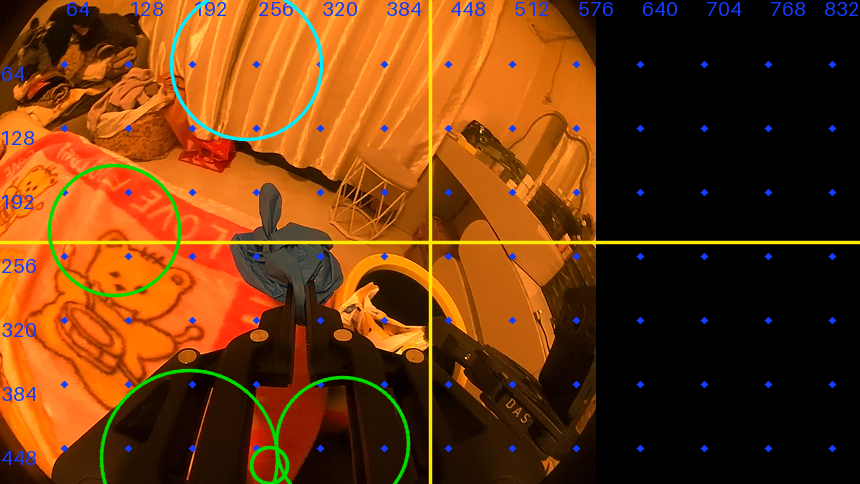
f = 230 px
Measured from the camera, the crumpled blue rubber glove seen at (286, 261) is 12.3 cm away.
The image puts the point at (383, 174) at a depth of 97.6 cm.
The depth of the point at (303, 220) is 123.4 cm.
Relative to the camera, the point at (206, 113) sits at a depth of 111.7 cm.
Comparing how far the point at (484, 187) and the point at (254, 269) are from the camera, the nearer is the point at (254, 269).
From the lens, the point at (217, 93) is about 105.5 cm away.
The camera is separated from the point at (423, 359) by 6.3 cm.
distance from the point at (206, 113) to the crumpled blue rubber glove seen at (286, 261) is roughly 134.1 cm
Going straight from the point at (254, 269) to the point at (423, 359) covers 10.0 cm.
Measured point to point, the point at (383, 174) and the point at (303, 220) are 48.9 cm apart.
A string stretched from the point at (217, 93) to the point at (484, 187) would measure 138.5 cm.
